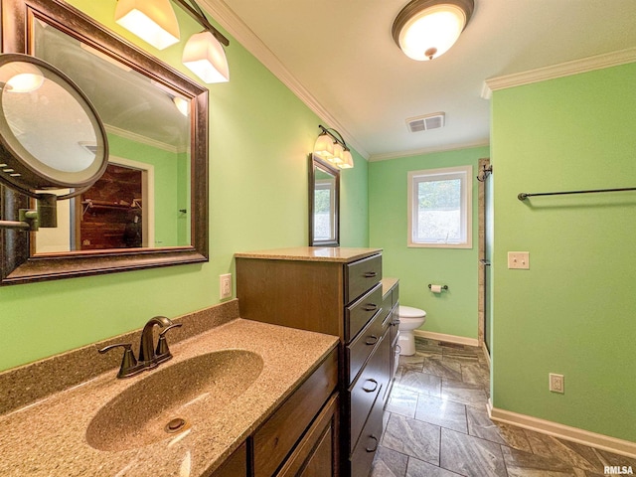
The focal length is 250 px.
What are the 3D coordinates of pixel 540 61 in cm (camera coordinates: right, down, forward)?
(138, -110, 153)

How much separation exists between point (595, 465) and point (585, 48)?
7.81 ft

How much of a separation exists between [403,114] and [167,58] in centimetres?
191

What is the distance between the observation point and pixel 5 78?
1.71ft

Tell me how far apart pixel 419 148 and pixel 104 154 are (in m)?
3.20

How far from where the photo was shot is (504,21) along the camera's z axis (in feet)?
4.07

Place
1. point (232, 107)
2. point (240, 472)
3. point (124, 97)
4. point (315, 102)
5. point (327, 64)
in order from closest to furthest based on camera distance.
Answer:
point (240, 472) → point (124, 97) → point (232, 107) → point (327, 64) → point (315, 102)

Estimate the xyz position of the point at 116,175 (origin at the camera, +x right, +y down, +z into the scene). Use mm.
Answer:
(-669, -210, 821)

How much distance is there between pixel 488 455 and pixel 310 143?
2.36 m

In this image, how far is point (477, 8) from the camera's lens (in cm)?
117

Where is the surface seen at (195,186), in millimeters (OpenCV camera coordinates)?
(-530, -225, 1066)

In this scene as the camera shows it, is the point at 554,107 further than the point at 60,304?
Yes

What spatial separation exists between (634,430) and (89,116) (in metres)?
3.00

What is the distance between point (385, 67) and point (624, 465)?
2724 mm

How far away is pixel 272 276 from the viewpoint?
119 cm

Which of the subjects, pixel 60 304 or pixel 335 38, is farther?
pixel 335 38

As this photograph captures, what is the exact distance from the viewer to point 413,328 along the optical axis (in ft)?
8.70

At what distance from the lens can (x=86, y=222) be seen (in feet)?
2.48

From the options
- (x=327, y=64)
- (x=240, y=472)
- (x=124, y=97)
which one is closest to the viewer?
(x=240, y=472)

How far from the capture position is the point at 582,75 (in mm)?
1547

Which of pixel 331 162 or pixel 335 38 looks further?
pixel 331 162

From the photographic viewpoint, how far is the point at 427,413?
1.82 meters

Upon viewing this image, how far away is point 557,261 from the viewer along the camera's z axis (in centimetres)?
162
